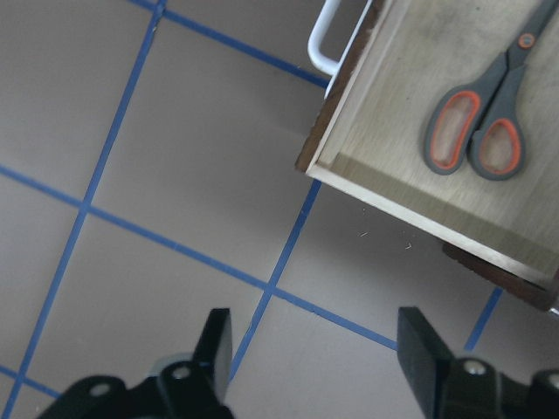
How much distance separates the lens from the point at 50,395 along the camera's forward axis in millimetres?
505

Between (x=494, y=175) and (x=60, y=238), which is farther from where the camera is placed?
(x=60, y=238)

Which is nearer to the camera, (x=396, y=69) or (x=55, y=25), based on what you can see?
(x=396, y=69)

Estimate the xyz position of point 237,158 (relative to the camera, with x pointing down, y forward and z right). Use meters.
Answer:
(-0.058, 0.470, -0.054)

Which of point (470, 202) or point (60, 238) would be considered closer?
point (470, 202)

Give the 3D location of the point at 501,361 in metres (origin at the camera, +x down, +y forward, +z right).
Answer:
(0.178, 0.466, 0.253)

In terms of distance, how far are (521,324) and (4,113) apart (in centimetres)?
65.8

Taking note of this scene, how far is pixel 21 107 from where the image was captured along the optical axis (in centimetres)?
48.3

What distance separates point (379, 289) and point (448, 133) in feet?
0.68

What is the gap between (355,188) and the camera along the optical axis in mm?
315

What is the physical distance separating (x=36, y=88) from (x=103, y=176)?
13.2cm

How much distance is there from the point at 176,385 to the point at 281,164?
385 millimetres

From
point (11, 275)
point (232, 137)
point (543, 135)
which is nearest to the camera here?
point (543, 135)

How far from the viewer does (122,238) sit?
48.6 centimetres

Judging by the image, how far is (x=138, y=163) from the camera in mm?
478

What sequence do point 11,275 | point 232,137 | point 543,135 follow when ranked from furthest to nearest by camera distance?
1. point 11,275
2. point 232,137
3. point 543,135

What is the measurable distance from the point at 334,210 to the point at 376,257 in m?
0.07

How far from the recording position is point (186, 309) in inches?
19.11

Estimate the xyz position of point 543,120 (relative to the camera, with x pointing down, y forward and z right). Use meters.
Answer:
(-0.071, 0.324, 0.210)

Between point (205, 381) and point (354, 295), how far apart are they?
0.40m

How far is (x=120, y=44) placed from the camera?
0.47 meters

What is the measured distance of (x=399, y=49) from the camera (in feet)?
1.10

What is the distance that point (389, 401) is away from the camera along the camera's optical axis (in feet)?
1.56
